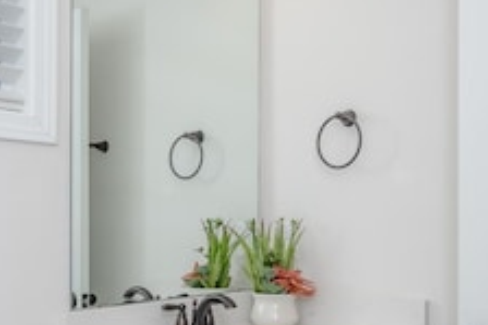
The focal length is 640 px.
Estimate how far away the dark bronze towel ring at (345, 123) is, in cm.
189.8
